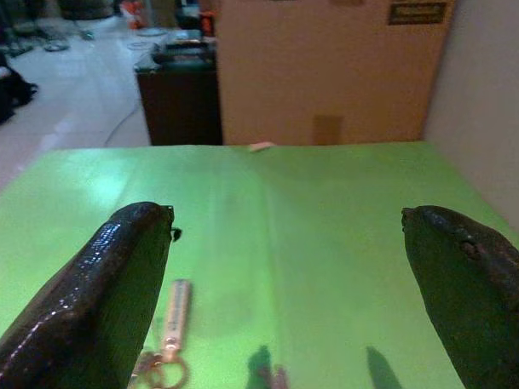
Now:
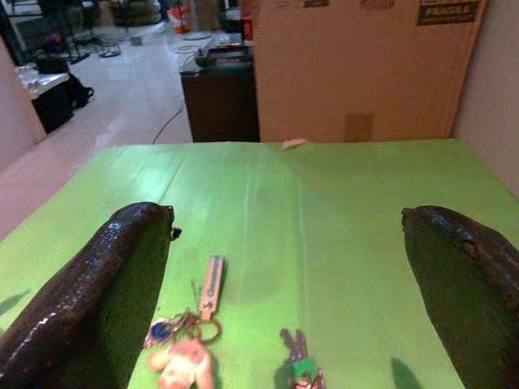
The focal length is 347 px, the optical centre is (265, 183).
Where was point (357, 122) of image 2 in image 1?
[326, 124]
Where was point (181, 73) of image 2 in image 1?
[136, 70]
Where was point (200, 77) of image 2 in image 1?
[156, 75]
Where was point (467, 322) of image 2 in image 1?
on the gripper
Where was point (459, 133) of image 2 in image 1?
[429, 135]
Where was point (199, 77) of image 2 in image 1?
[155, 75]
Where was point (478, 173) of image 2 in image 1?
[449, 176]
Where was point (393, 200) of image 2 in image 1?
[368, 207]
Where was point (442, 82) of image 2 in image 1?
[412, 83]
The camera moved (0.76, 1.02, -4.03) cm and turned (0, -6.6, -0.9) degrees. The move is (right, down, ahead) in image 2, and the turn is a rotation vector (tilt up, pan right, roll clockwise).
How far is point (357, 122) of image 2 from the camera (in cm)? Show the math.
Same point in image 1: (326, 124)
Lens distortion: small
Without the rotation = (326, 124) rotated by (0, 6.6, 0.9) degrees = (369, 124)
Disparity in x = 369 - 357 = 12 px
Pixels from centre = 369 - 265 = 104 px
Depth = (focal length × move right - pixels from centre × move ahead) / disparity = (347 × 0.76 - 104 × (-4.03)) / 12 = (263.72 - (-419.12)) / 12 = 682.84 / 12 = 56.9 cm
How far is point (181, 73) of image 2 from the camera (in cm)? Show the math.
Same point in image 1: (136, 70)
Lens distortion: small
Without the rotation = (136, 70) rotated by (0, 6.6, 0.9) degrees = (182, 72)
Disparity in x = 182 - 181 = 1 px, too small to triangulate
Depth by eye ≈ 93.5 cm
